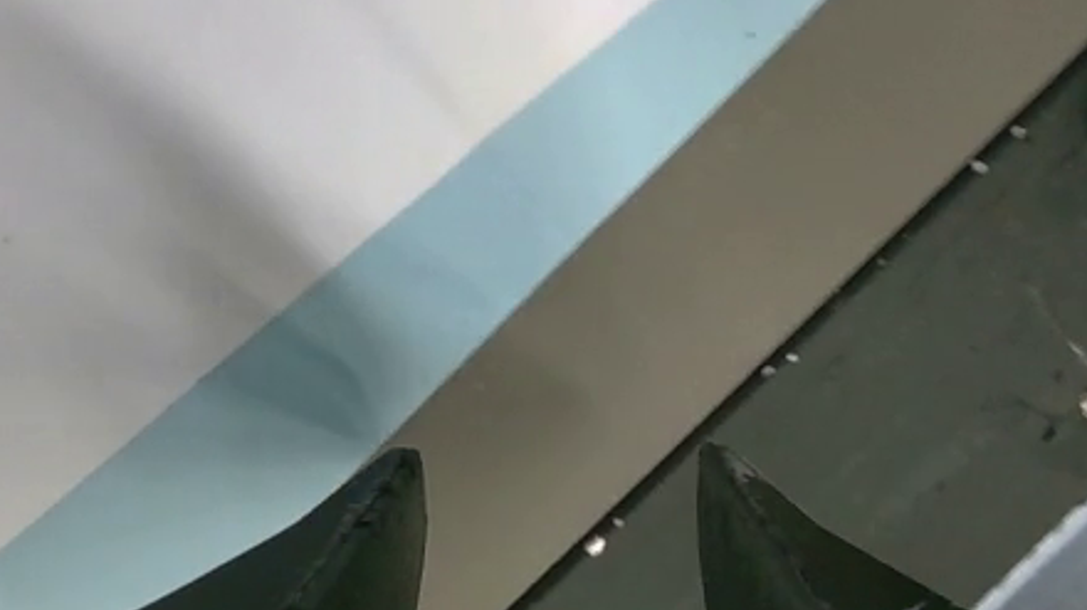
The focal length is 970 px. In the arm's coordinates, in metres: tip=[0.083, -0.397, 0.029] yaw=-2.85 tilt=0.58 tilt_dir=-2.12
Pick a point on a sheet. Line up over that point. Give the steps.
Sheet: pixel (119, 75)
Spot straight below the gripper: (511, 415)
Gap right in the picture ~ -0.049 m
Gap up in the picture ~ 0.063 m
Picture right, in the arm's axes = (cos(yaw), sin(yaw)) = (cos(-2.85), sin(-2.85)) = (-0.958, -0.287)
Picture up, in the arm's axes = (-sin(yaw), cos(yaw)) = (0.287, -0.958)
Move = gap right * picture right + gap up * picture up = -0.049 * (-0.958, -0.287) + 0.063 * (0.287, -0.958) = (0.065, -0.046) m
Goal = tip + move = (0.083, -0.397) + (0.065, -0.046) = (0.148, -0.443) m
Distance to move = sqrt(0.065**2 + (-0.046)**2) = 0.080 m
Lined up to begin with (within 0.02 m)? 0.080 >= 0.02, so no
